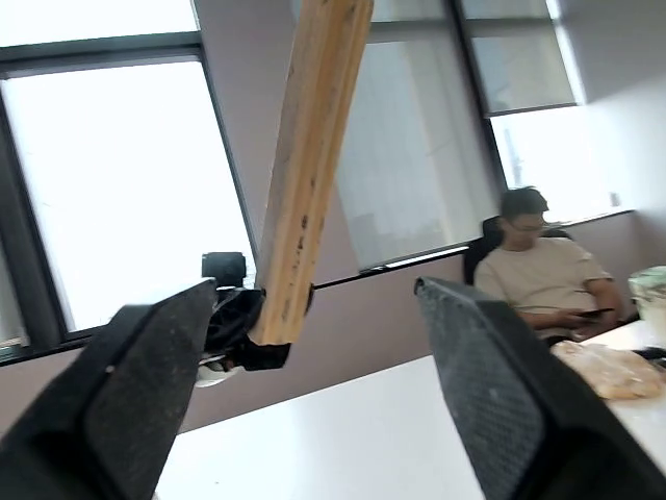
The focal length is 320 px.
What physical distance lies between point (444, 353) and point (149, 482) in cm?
7.4

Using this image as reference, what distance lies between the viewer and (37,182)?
1361 mm

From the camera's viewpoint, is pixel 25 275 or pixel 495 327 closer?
pixel 495 327

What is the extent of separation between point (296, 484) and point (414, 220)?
1.450 meters

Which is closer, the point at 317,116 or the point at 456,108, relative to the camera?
the point at 317,116

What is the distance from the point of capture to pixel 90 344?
0.062 m

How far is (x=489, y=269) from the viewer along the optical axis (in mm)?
1362

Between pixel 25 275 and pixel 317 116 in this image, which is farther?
pixel 25 275

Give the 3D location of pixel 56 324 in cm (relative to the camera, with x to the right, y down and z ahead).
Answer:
(-113.7, 23.9, 133.7)

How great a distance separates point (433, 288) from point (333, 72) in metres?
0.159

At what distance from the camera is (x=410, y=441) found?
535 mm

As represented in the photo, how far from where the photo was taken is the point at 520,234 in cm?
129.2

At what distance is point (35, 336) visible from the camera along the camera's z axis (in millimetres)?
1318

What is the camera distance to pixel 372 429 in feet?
1.946

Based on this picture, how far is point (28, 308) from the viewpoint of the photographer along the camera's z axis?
1316 mm

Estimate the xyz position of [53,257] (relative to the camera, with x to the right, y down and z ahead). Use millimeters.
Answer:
(-1184, -45, 1377)

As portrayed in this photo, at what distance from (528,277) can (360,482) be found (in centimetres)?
115.7

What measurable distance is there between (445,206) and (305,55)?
67.25 inches

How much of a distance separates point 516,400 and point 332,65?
0.637 ft

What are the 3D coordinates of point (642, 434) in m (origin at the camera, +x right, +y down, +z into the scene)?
(0.432, 0.227, 0.420)

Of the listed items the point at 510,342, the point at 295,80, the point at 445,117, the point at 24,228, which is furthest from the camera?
the point at 445,117

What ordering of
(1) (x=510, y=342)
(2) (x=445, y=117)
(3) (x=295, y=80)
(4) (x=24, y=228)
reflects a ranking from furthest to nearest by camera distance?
(2) (x=445, y=117) → (4) (x=24, y=228) → (3) (x=295, y=80) → (1) (x=510, y=342)

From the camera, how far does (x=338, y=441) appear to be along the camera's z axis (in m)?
0.583
